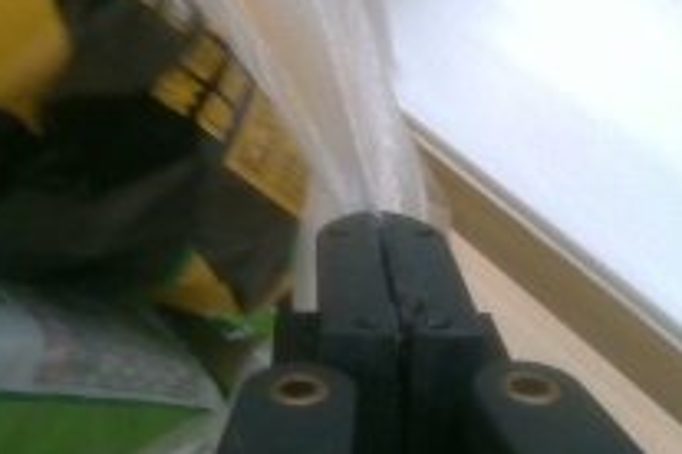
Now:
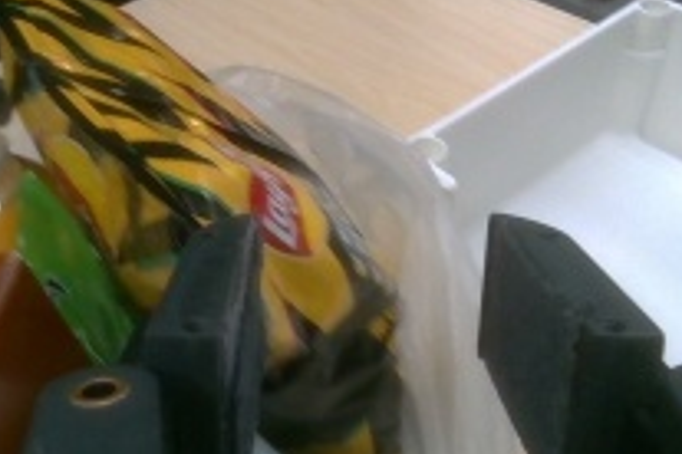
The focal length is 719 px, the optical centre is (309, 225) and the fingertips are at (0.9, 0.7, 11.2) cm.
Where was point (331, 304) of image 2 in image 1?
[0, 39]
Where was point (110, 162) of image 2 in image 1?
out of view
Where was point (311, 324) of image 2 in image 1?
out of view
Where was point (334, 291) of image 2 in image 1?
[7, 10]
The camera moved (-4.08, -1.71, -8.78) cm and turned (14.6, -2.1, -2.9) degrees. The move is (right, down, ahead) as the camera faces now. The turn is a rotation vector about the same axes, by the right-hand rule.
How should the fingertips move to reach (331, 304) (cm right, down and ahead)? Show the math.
Same point in image 1: (0, 39)
Lens distortion: small
Without the rotation = (0, 39) rotated by (-14.6, 2.1, 2.9) degrees = (45, 214)
Parallax in x = 45 - 331 = -286 px
Pixels from centre = 45 - 309 = -264 px
Depth = (focal length * move right - pixels from centre * move ahead) / parallax = (719 * (-4.08) - (-264) * (-8.78)) / (-286) = (-2933.52 - 2317.92) / (-286) = -5251.44 / (-286) = 18.4 cm
Right of the camera = (x - centre x) * depth / focal length = (331 - 309) * 18.4 / 719 = 0.6 cm
Down from the camera = (y - centre y) * depth / focal length = (304 - 225) * 18.4 / 719 = 2.0 cm
Offset = (right, down, depth) - fingertips = (0.6, 2.0, 18.4) - (0.9, 0.7, 11.2) = (-0.3, 1.3, 7.2) cm
Would closing now pinch that exact spot? no
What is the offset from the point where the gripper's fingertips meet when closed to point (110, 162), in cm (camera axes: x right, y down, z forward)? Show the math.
Same point in image 1: out of view, so can't triangulate
Depth ~ 16.5 cm
Right of the camera = (x - centre x) * depth / focal length = (110 - 309) * 16.5 / 719 = -4.6 cm
Down from the camera = (y - centre y) * depth / focal length = (162 - 225) * 16.5 / 719 = -1.4 cm
Offset = (right, down, depth) - fingertips = (-4.6, -1.4, 16.5) - (0.9, 0.7, 11.2) = (-5.5, -2.1, 5.3) cm
Would closing now pinch that exact spot? no
